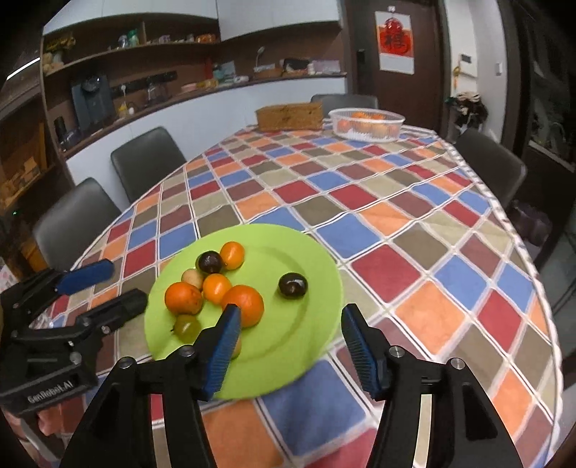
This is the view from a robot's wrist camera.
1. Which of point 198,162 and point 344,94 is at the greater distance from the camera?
Point 344,94.
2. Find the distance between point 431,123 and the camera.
1698 mm.
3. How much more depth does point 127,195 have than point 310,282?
588 mm.
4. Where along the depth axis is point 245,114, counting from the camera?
1778 mm.
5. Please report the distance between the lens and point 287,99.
1635 mm.
